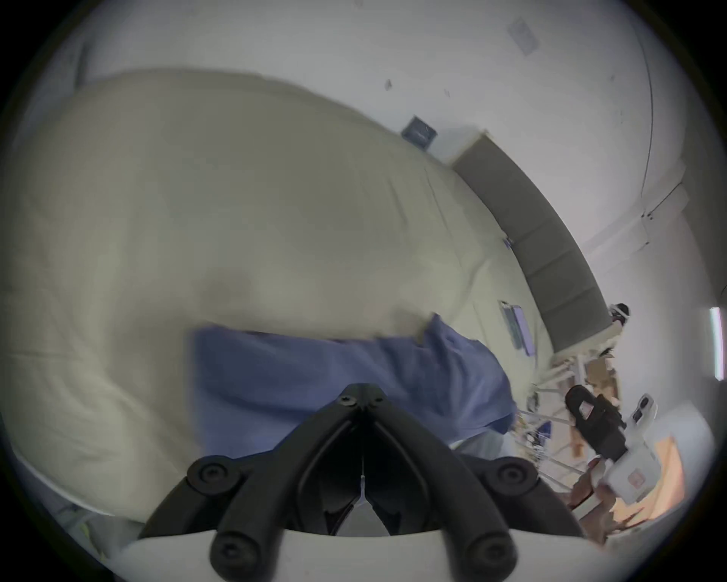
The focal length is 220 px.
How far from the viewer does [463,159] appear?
1075 mm

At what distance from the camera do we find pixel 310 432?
0.205 feet

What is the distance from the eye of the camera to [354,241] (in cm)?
33.8

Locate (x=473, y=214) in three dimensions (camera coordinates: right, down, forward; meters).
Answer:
(0.455, -0.321, 0.784)

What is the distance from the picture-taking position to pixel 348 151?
1.787ft

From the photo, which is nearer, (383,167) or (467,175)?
(383,167)

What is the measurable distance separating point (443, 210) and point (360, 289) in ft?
1.624

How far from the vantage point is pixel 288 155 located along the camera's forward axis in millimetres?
386

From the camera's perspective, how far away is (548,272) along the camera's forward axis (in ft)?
2.256

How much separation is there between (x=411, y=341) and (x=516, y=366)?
0.362 meters

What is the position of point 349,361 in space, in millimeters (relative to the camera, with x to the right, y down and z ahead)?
(-15, 72, 215)

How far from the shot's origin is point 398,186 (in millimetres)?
552

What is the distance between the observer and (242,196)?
0.892ft

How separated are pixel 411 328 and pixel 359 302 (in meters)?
0.088

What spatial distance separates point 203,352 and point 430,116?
126.9 centimetres

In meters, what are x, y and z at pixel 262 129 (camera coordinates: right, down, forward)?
(-0.257, -0.413, 0.407)

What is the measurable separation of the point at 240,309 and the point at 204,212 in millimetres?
155

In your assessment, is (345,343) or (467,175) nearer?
(345,343)

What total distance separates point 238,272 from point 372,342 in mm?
174

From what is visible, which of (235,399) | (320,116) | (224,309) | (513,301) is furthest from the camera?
(320,116)

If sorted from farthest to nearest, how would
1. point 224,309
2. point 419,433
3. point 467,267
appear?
point 467,267 > point 224,309 > point 419,433

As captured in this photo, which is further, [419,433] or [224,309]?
[224,309]

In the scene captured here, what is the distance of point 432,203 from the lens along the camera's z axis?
617 millimetres
